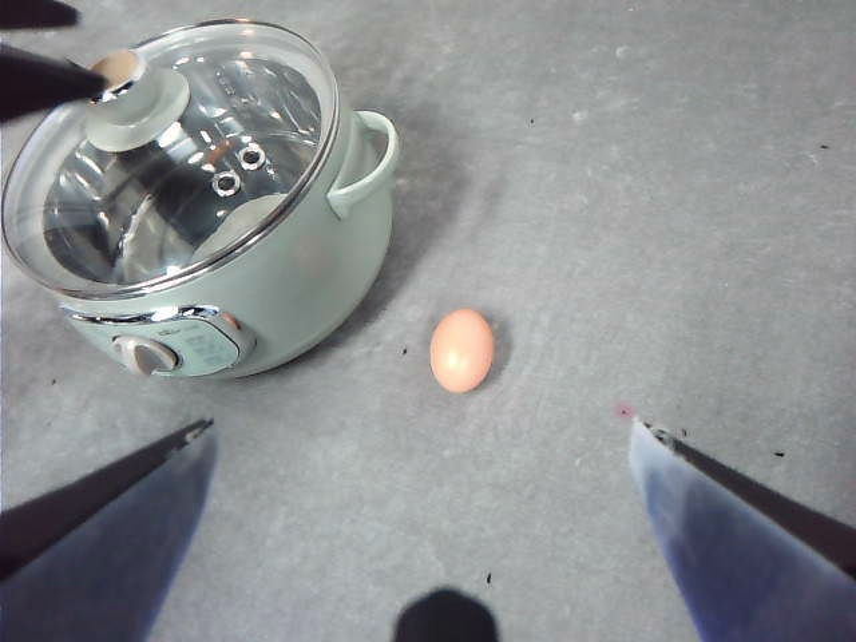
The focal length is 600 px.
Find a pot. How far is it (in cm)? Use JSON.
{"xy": [268, 288], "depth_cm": 36.9}
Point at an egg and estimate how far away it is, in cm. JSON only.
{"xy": [460, 351], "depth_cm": 39.1}
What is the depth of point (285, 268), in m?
0.368
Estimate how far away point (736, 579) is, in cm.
9.5
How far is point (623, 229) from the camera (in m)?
0.448
